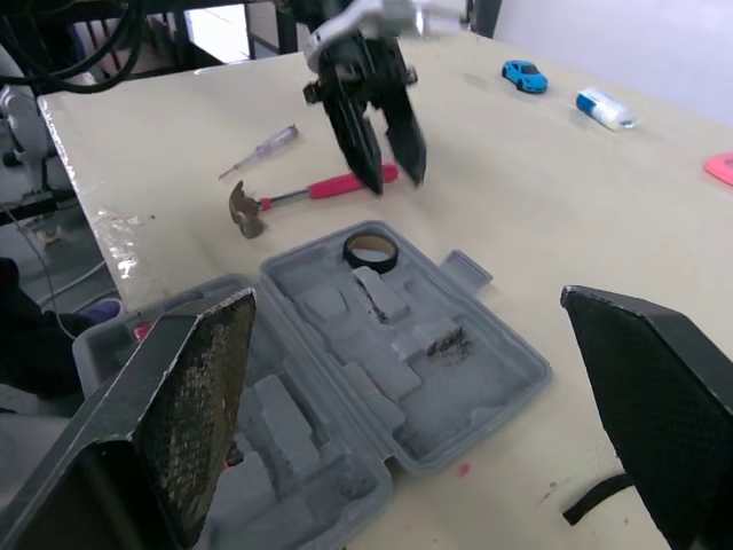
Along the camera's viewing axis, point x=94, y=197 is 17.9 inches out.
Measured from the camera, point x=278, y=133 is 21.2 inches away.
The actual distance between point x=459, y=458 and point x=94, y=197 is close to 16.8 inches.
In terms of distance to the camera, between point x=332, y=119 and point x=244, y=369 the larger belongs to point x=332, y=119.
In this photo, of point x=207, y=253 and point x=459, y=458, the one closer to the camera is point x=459, y=458.
The camera's distance to point x=367, y=142 comes out to 12.2 inches.
The real-world distance between point x=244, y=369 and point x=332, y=119 is approximately 10.3 inches.
